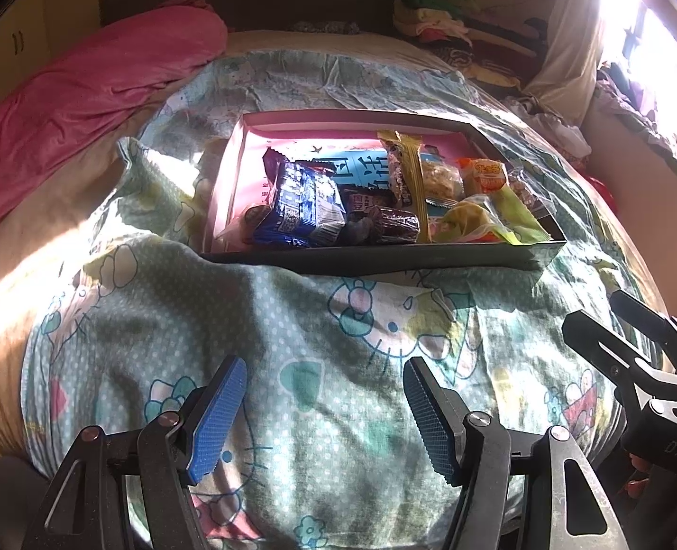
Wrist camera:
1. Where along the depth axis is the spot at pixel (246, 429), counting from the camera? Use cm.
13.8 cm.
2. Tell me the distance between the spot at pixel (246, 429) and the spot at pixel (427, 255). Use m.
0.156 m.
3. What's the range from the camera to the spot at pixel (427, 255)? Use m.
0.192 m.
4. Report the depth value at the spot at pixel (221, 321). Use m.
0.162 m.
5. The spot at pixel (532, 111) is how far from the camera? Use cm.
114.5 cm.
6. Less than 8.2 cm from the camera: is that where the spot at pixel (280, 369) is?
Nope.
